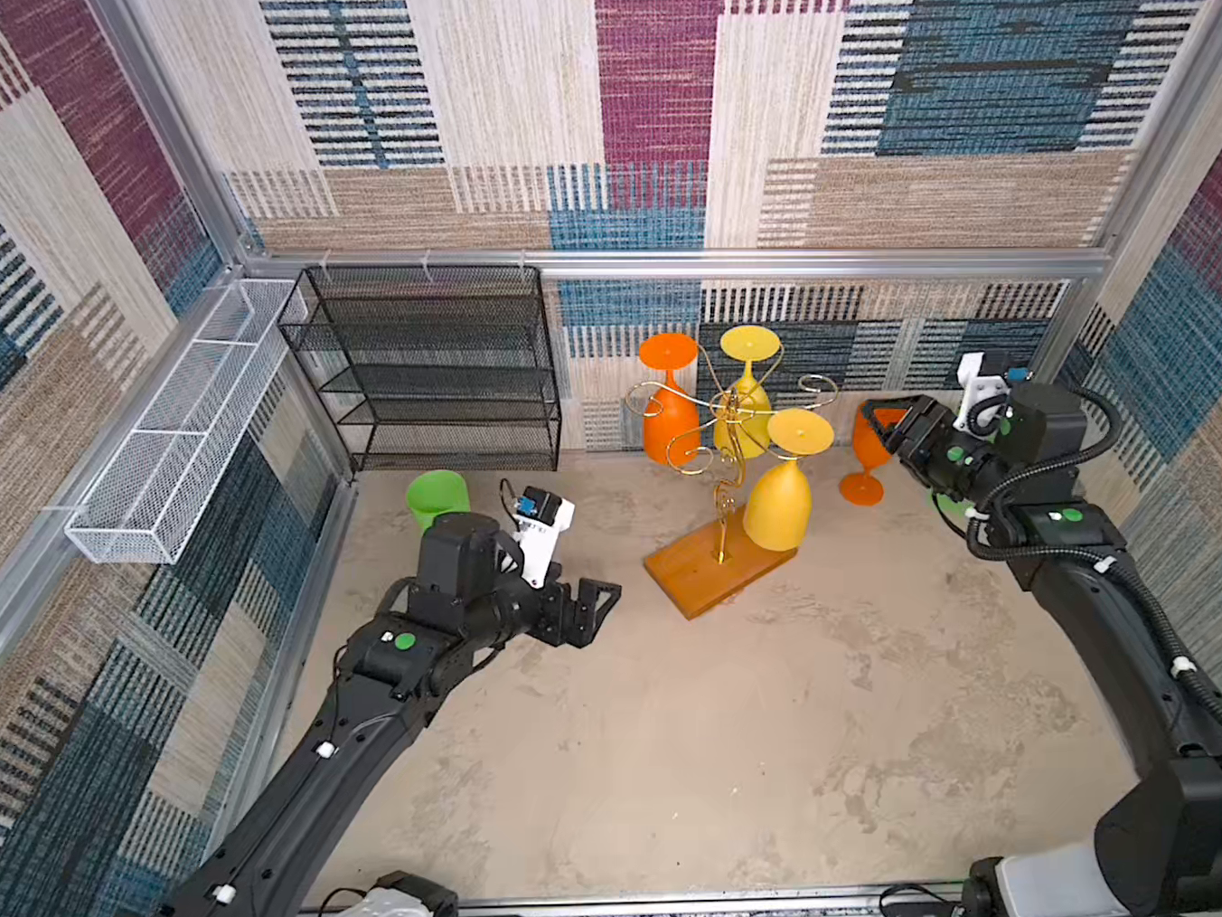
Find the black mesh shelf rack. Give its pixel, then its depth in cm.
(421, 368), 113.0 cm
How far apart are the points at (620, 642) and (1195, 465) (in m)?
0.77
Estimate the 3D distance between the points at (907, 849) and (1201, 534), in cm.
52.2
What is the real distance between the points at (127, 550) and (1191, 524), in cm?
120.2
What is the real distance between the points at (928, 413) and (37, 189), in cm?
88.7
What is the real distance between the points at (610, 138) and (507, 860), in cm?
88.8
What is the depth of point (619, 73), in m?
0.80
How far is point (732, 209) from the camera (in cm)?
94.0
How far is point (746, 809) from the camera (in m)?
0.84
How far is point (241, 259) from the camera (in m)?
0.93
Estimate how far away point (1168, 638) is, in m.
0.49
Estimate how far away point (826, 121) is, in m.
0.85
